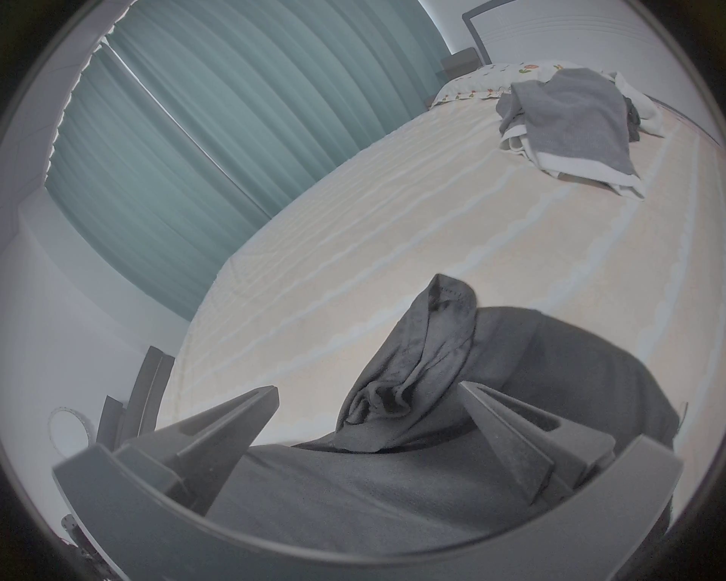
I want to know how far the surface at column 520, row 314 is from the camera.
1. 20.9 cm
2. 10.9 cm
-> 2
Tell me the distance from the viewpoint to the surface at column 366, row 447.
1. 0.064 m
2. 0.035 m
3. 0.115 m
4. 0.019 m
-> 3
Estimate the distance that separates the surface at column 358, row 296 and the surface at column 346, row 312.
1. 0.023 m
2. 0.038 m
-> 1
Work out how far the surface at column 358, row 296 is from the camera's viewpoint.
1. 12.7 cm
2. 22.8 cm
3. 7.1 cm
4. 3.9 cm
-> 2
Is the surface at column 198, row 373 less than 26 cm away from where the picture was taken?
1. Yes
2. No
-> 2
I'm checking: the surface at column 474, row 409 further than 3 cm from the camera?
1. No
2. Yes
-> 2
